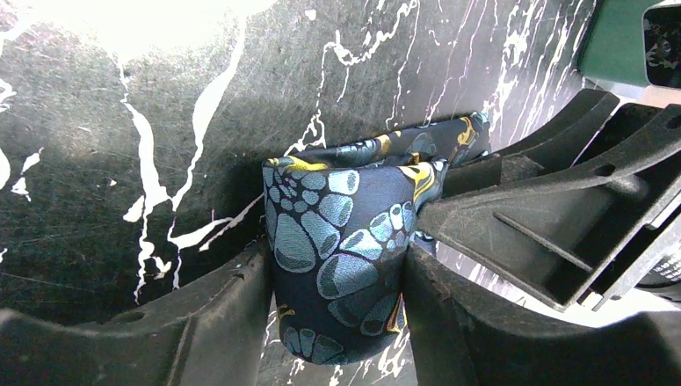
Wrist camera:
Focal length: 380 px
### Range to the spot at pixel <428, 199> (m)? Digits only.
0.164

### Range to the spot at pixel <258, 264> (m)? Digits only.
0.121

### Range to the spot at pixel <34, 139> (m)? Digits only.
0.083

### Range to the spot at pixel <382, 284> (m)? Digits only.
0.123

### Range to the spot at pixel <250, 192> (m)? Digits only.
0.134

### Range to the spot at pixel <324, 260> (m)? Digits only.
0.115

